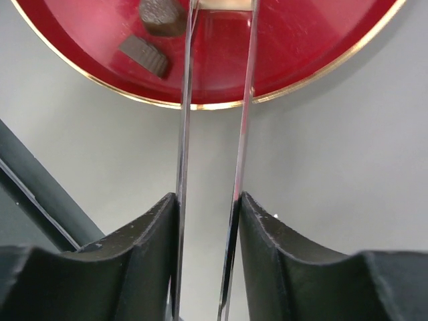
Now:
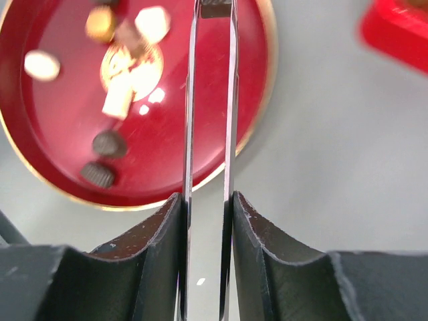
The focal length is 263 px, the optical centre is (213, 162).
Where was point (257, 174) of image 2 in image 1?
[371, 79]
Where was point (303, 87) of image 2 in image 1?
out of view
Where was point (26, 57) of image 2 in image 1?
out of view
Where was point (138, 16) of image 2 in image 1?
out of view
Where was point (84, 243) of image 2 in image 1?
[113, 156]
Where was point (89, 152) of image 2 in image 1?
[128, 23]
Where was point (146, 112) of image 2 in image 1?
out of view
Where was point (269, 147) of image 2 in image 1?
[396, 41]
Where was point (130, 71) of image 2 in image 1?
out of view
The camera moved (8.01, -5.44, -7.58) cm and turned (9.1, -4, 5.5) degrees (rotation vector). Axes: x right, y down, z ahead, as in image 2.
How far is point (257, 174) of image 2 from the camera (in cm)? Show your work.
Match in image 1: (371, 79)
Lens distortion: small
With the camera's turn undone = (371, 79) rotated by (-9.1, 4, -5.5) degrees = (383, 105)
Shift in x = 383 - 257 = 126 px
Pixels from centre = 383 - 213 = 170 px
Depth = (focal length × move right - pixels from centre × move ahead) / shift = (263 × 8.01 - 170 × (-7.58)) / 126 = (2106.63 - (-1288.6)) / 126 = 3395.23 / 126 = 26.9 cm
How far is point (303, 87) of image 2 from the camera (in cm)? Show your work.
Match in image 1: out of view, so can't triangulate
Depth by eye ≈ 26.1 cm
